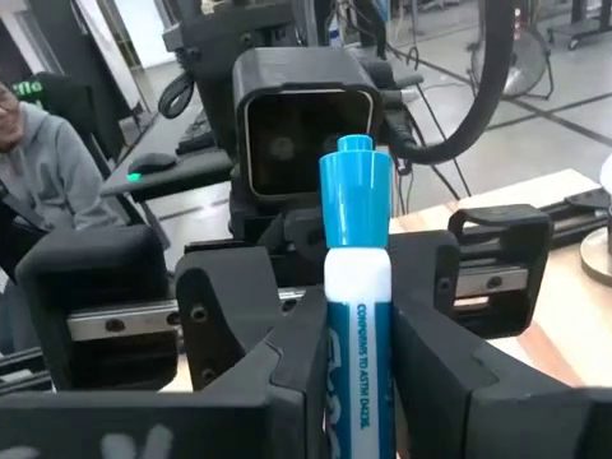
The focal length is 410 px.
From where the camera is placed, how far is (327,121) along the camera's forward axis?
144 mm

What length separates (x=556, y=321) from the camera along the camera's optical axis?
1.469ft

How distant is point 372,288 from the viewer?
0.091m

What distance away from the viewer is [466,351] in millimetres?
69

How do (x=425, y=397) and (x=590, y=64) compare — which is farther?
(x=590, y=64)

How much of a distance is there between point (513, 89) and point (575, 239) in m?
3.132

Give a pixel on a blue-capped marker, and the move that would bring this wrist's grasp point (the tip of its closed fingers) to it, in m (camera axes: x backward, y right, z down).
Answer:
(357, 293), offset (0.018, -0.002, -0.005)

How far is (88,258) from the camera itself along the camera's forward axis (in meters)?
0.131

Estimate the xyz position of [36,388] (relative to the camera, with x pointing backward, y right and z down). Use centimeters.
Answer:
(-54.5, -35.4, 20.8)

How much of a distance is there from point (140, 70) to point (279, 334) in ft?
14.069

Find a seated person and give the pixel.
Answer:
(5, 140)

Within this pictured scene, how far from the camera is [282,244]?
6.21 inches

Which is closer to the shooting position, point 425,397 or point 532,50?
point 425,397

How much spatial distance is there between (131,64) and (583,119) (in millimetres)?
3749

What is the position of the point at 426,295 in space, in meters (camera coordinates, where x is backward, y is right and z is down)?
(-0.127, 0.037, 0.020)

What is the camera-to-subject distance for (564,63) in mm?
3582

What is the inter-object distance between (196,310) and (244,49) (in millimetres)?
121

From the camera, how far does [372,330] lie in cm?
9.1

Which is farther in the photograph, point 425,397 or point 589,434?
point 425,397
